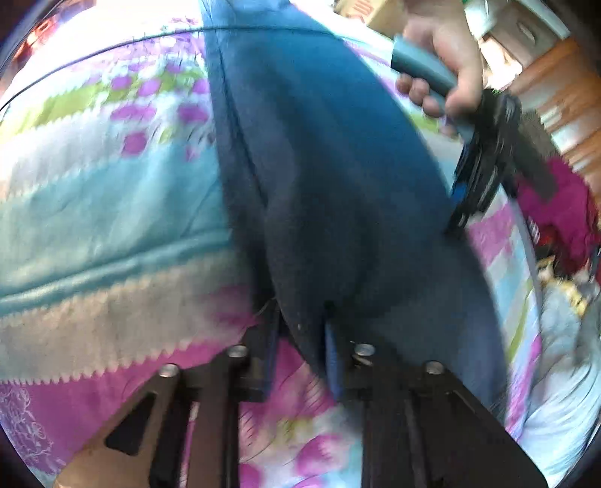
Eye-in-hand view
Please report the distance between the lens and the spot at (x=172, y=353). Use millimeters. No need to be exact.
107
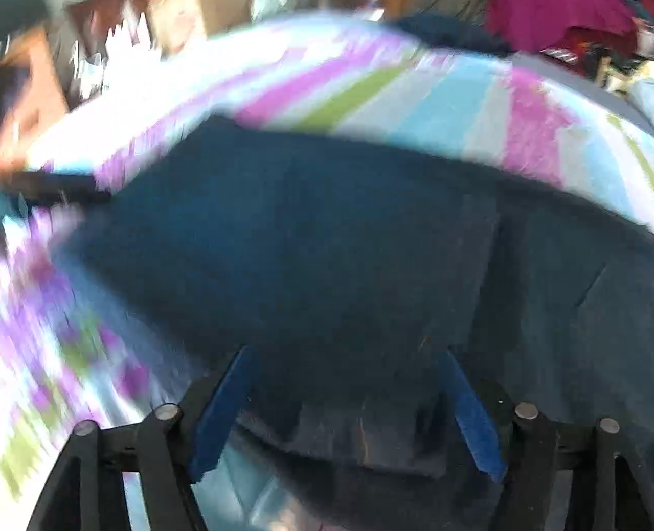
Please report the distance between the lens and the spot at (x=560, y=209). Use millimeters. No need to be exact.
206
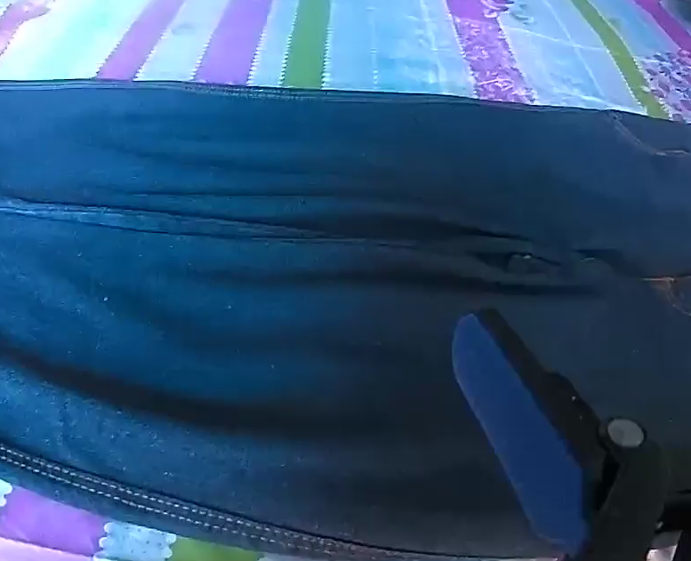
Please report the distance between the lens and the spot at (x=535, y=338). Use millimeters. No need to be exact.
371
